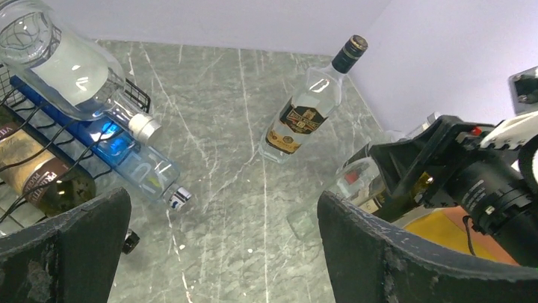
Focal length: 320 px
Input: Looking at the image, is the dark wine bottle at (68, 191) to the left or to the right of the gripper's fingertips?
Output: Left.
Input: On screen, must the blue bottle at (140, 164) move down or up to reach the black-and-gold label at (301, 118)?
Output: Up.
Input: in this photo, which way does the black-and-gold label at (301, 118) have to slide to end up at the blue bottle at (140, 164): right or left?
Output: Left.
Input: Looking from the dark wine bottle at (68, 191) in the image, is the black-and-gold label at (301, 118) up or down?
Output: Up.
